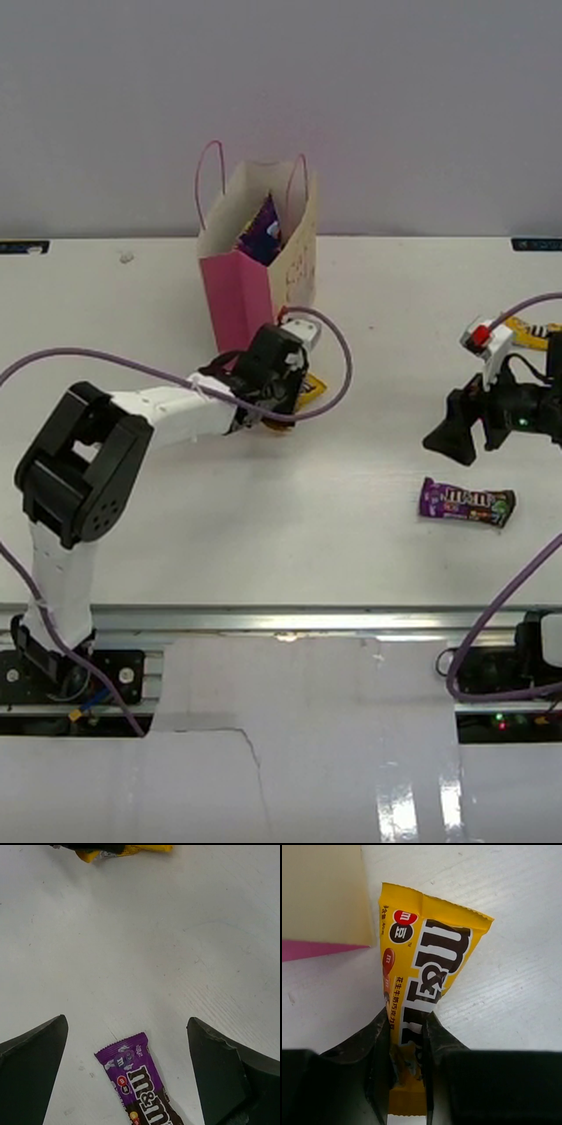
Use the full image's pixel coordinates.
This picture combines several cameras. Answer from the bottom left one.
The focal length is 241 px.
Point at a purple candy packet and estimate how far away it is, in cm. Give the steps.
Location: (139, 1084)
Endpoints: (123, 1106), (164, 1087)
Span in pixels = sqrt((164 - 123)^2 + (1106 - 1087)^2) = 45 px
Real span: about 4.8 cm
Distance = focal length * real span / span in pixels = 241 * 4.8 / 45 = 25.7 cm
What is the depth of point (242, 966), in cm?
26.4
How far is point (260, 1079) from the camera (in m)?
0.063
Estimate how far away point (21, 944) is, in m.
0.325
